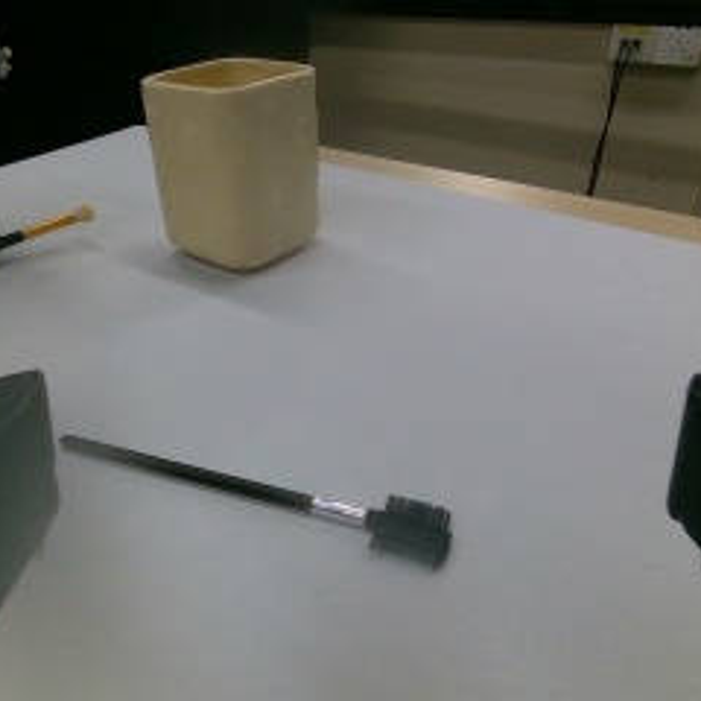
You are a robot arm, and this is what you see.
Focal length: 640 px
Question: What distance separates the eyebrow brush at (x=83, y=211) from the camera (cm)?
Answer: Approximately 45.4 cm.

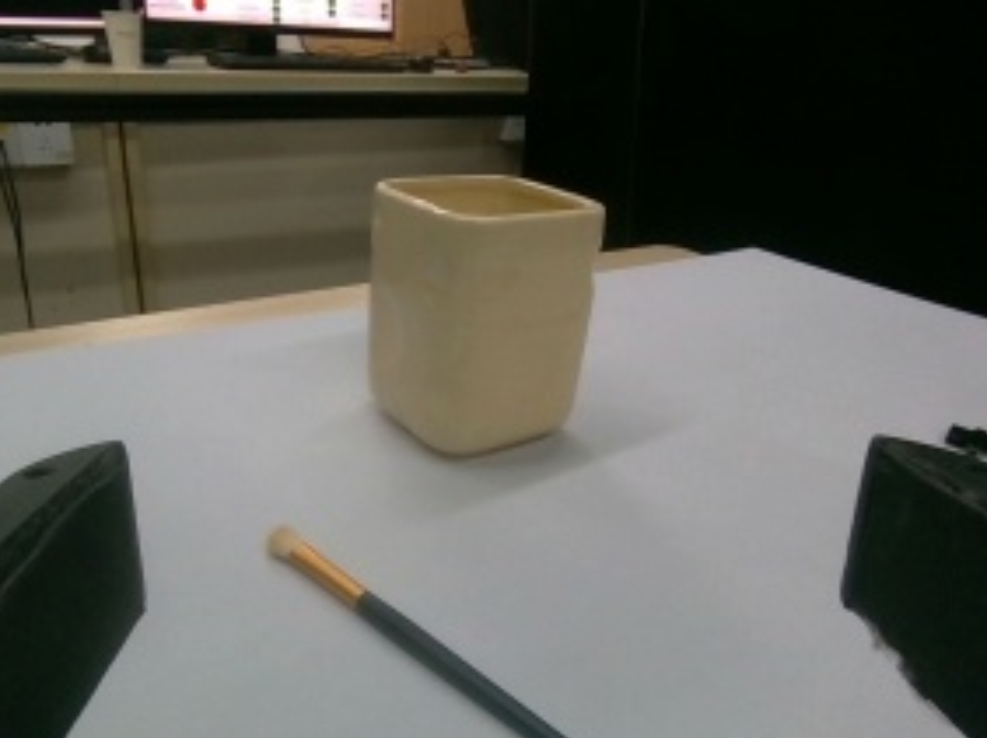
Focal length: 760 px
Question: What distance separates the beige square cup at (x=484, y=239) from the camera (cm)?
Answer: Approximately 29.0 cm.

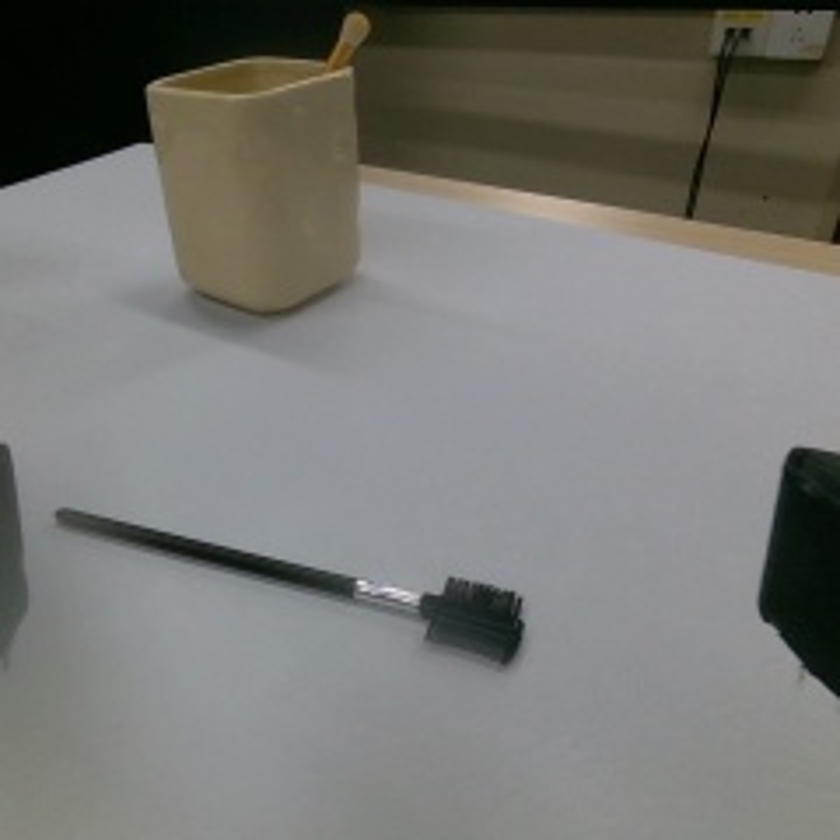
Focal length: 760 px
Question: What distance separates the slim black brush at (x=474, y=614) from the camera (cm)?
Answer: Approximately 21.6 cm.

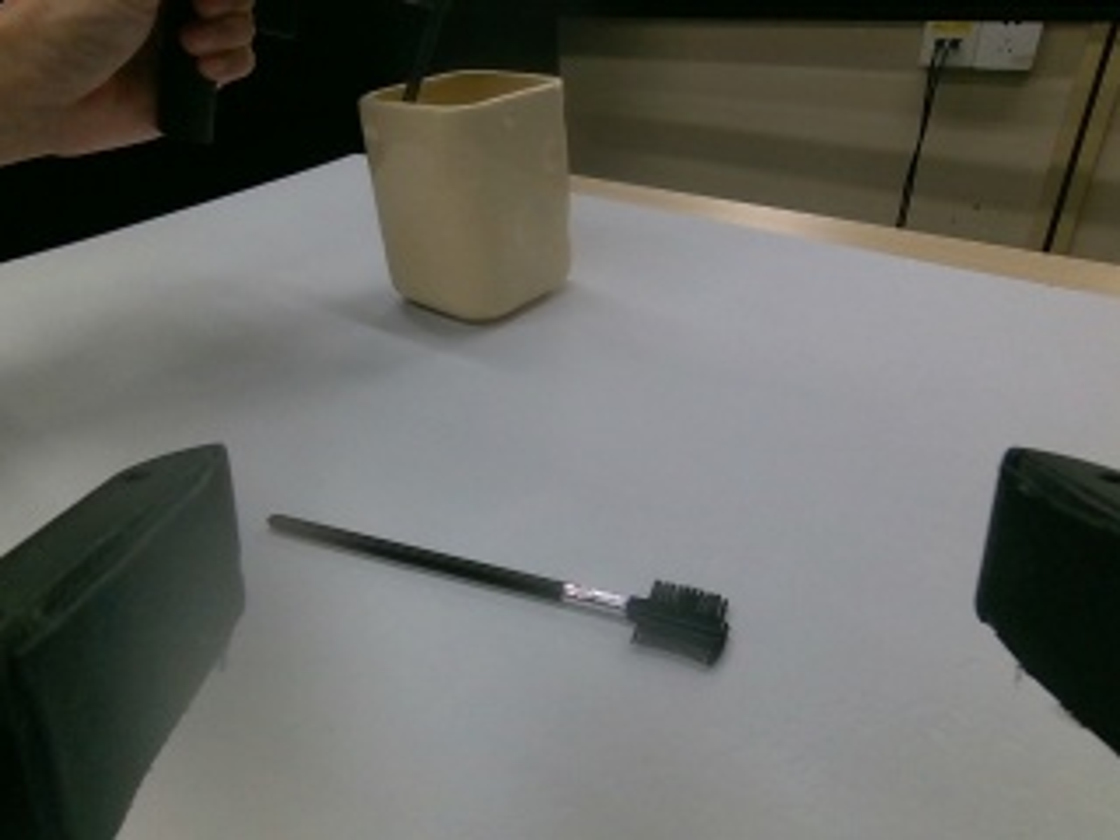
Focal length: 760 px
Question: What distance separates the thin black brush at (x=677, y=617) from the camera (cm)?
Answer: Approximately 21.9 cm.

